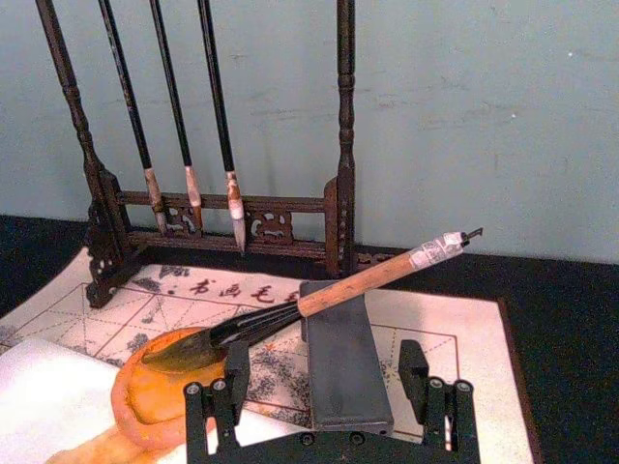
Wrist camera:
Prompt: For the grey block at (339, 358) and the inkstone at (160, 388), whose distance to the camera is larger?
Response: inkstone

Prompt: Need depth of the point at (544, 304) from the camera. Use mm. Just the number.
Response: 350

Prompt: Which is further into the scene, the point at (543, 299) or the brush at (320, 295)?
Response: point at (543, 299)

